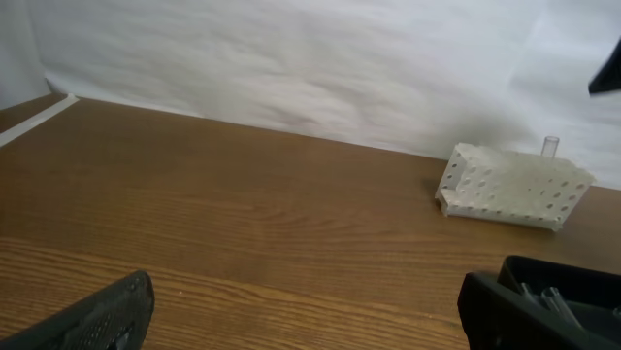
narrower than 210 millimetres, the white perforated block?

Yes.

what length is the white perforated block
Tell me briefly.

That's around 190 millimetres.

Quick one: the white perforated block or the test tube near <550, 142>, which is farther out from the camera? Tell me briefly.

The test tube is more distant.

